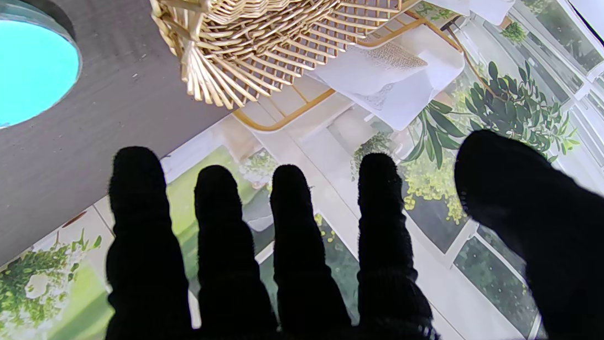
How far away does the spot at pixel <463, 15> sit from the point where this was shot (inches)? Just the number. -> 26.9
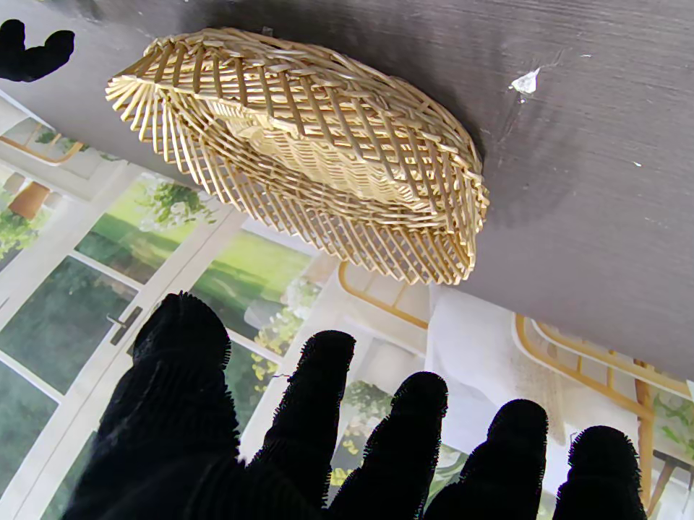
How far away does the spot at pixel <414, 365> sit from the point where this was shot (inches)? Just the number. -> 21.8
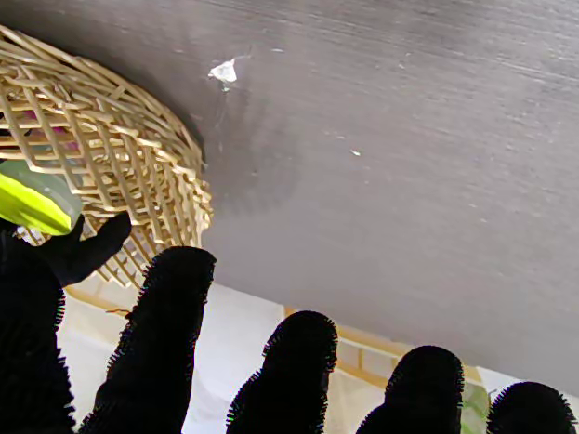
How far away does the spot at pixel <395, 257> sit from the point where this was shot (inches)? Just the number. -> 14.6
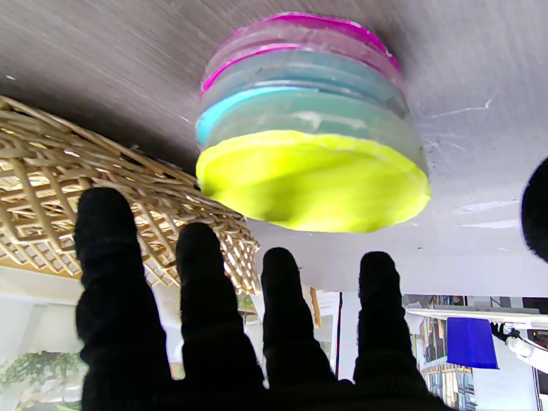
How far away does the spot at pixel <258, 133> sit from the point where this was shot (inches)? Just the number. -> 3.6
